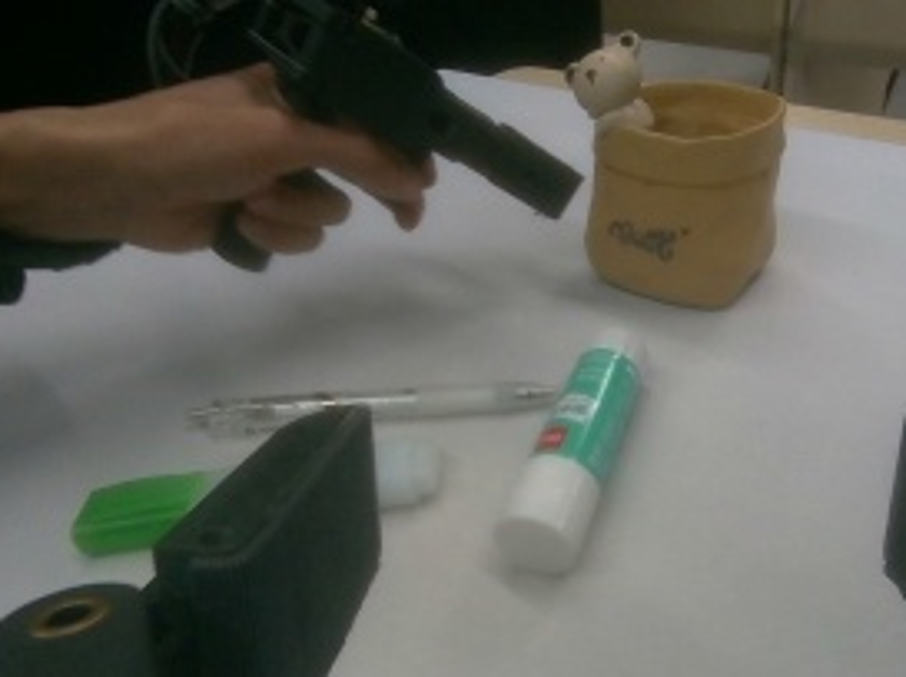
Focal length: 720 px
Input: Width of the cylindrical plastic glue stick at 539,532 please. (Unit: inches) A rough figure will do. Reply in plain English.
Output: The span of the cylindrical plastic glue stick at 539,532 from edge to edge is 1 in.
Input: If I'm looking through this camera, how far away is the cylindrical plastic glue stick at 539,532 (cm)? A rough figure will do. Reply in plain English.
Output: From the lens, the cylindrical plastic glue stick at 539,532 is about 20 cm away.
